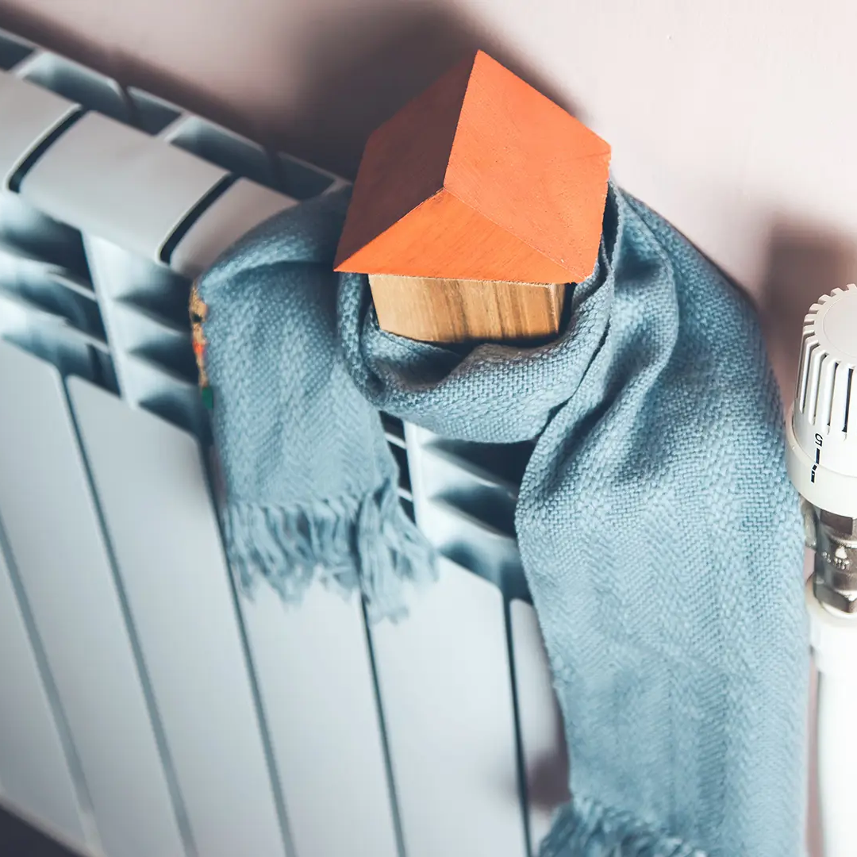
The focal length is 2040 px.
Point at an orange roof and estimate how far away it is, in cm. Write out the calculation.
Position in the image: (479, 185)
Edges: (348, 209), (607, 167)
Span in pixels = √((607 − 348)² + (209 − 167)²) = 262 px
True span ≈ 9.2 cm
Depth = focal length × true span ÷ span in pixels = 2040 × 9.2 ÷ 262 = 71.6 cm
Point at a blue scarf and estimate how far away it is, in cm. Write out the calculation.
Position in the image: (587, 508)
Edges: (244, 238), (802, 732)
Span in pixels = √((802 − 244)² + (732 − 238)²) = 745 px
True span ≈ 28.7 cm
Depth = focal length × true span ÷ span in pixels = 2040 × 28.7 ÷ 745 = 78.6 cm
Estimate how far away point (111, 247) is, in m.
0.887
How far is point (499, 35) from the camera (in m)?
0.792
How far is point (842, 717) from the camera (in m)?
0.803
